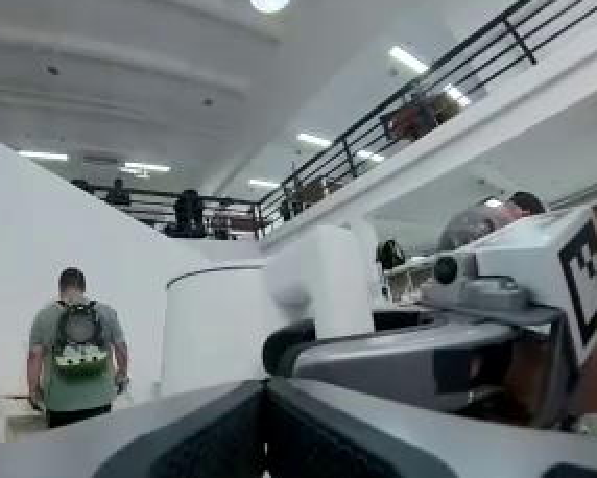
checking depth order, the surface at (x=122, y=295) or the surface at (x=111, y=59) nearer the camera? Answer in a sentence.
Pretty sure it's the surface at (x=122, y=295).
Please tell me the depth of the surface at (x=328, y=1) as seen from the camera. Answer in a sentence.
Its depth is about 4.52 metres.
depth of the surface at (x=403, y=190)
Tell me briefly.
3.70 metres, roughly.
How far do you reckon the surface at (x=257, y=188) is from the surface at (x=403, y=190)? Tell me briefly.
Somewhere around 6.15 metres.
